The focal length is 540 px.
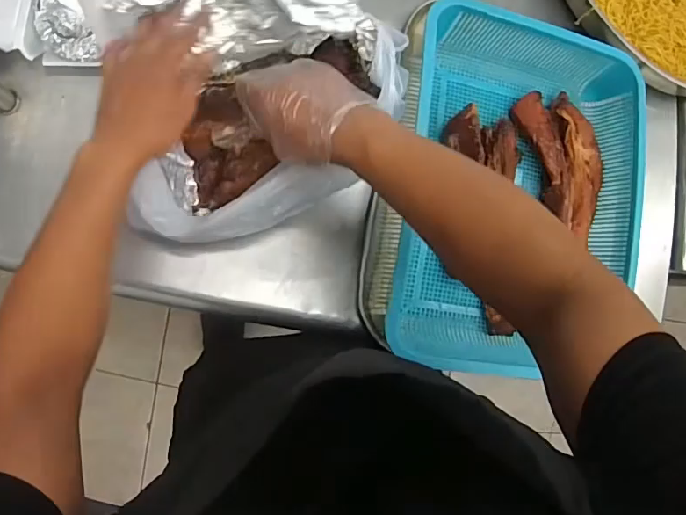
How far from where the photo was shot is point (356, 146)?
426mm

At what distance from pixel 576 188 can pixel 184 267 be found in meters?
0.49

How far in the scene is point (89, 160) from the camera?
404 mm

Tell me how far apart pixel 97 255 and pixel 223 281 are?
0.775 ft

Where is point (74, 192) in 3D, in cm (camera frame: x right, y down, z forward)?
(-21.4, -5.1, 39.2)

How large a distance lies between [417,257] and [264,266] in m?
0.18

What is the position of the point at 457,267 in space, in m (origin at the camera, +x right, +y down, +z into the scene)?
(0.088, 0.008, 0.407)

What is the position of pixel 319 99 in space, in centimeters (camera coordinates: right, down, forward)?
(-1.8, -13.7, 45.4)

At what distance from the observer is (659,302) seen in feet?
2.31

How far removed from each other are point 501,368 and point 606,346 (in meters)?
0.27

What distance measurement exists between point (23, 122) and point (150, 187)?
8.21 inches

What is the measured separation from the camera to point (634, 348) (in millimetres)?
281

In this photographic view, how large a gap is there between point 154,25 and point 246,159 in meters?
0.17

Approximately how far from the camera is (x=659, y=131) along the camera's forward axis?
73.1 centimetres

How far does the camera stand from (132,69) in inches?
17.18

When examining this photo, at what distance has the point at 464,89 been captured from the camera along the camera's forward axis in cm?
64.6

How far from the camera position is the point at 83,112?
57.0 cm

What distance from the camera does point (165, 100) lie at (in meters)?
0.44
